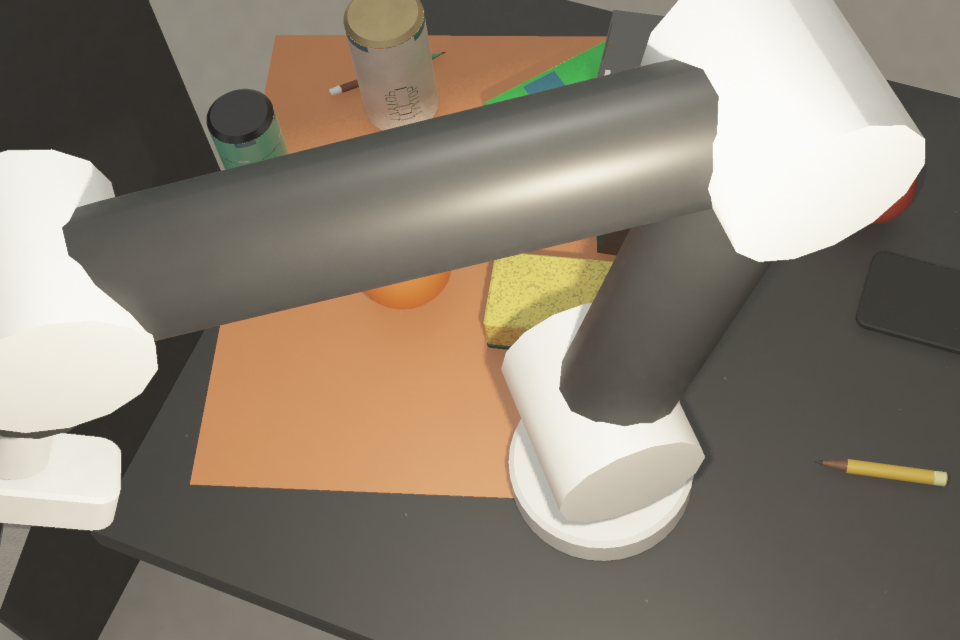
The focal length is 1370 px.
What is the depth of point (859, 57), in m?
0.66
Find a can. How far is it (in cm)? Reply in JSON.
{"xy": [392, 61], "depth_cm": 111.0}
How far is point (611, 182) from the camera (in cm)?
66.8
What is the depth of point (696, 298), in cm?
75.9
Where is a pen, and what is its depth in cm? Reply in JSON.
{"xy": [888, 471], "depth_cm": 100.2}
